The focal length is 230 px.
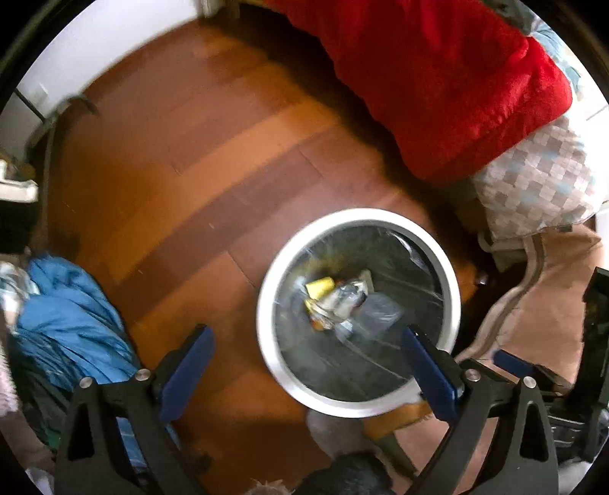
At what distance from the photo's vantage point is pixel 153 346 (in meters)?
0.441

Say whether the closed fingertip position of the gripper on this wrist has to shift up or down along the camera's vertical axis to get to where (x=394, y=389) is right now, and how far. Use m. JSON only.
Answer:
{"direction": "down", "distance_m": 0.131}

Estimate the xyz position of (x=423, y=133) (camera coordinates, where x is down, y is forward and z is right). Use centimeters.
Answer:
(-26.9, 40.5, 25.2)

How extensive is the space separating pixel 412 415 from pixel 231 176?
23.96 inches

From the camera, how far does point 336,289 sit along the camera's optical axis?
413 millimetres

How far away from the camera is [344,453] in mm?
386

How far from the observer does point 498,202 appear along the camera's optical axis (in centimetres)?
34.8

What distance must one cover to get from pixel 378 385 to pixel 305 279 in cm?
25.6

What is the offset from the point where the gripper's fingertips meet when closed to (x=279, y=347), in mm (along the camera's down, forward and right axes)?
(64, 114, -29)

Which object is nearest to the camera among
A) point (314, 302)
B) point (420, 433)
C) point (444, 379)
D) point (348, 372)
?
point (444, 379)

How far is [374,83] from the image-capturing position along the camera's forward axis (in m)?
0.412

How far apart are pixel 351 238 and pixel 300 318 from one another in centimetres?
22.1

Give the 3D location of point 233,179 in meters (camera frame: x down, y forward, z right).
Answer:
(-0.188, 0.517, -0.172)

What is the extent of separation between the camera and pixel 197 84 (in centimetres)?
54.7

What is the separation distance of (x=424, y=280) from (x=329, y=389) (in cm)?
18.9

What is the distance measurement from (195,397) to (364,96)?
83.4 cm

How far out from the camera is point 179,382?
0.072m

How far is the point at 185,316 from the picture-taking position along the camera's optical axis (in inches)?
18.21

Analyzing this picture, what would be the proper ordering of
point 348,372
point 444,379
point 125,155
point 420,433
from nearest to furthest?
point 444,379 → point 420,433 → point 348,372 → point 125,155

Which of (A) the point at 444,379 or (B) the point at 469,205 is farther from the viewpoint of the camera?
(B) the point at 469,205

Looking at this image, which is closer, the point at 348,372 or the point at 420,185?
the point at 348,372

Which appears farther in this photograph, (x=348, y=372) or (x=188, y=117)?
(x=188, y=117)

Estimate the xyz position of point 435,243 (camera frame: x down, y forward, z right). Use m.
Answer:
(-0.019, 0.254, 0.157)

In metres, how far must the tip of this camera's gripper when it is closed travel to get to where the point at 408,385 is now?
0.210

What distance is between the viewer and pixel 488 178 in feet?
1.143

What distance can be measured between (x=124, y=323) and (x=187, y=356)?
551mm

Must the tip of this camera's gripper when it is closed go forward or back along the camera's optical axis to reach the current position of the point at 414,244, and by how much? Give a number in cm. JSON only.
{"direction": "forward", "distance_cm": 13.5}
